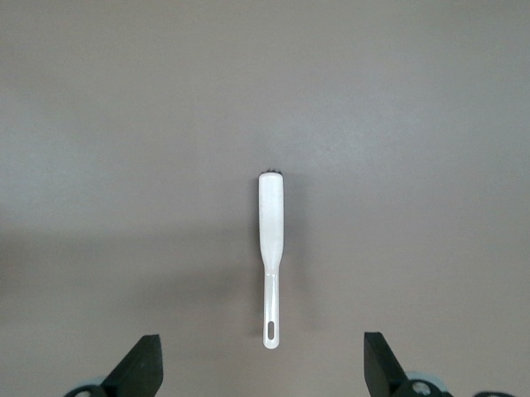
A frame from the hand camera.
(1) Tell me how far into the scene the beige brush at (271, 247) sits, measured from the camera. Answer in a sentence.
Solution: I'd say 0.556 m.
